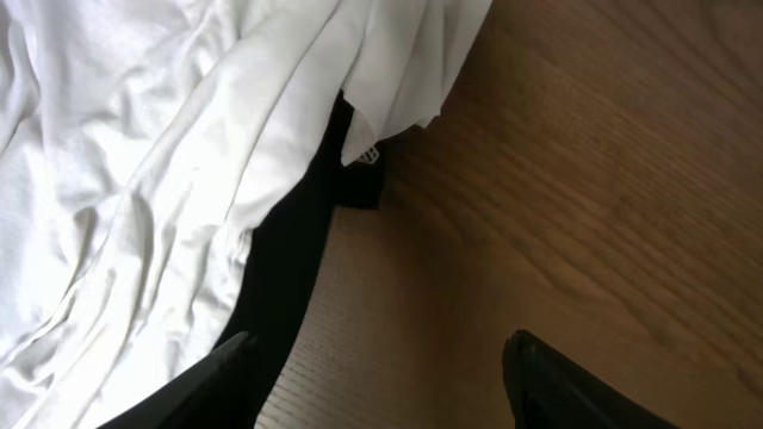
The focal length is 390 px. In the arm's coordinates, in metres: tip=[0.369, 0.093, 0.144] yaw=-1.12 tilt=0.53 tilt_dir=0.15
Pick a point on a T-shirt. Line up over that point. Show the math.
T-shirt: pixel (156, 156)
Where the gripper would land: (340, 277)
Error right in the image ≈ -0.099 m
Error up in the image ≈ 0.067 m
Image right, in the arm's axes = (cos(yaw), sin(yaw)) = (cos(-1.12), sin(-1.12)) = (0.436, -0.900)
Image up, in the arm's axes = (-sin(yaw), cos(yaw)) = (0.900, 0.436)
Move = error right * image right + error up * image up = -0.099 * (0.436, -0.900) + 0.067 * (0.900, 0.436) = (0.017, 0.118) m
Target = tip + move = (0.369, 0.093) + (0.017, 0.118) = (0.386, 0.211) m
Distance to move = sqrt(0.017^2 + 0.118^2) = 0.119 m
Lined up already (within 0.02 m)? 0.119 >= 0.02, so no
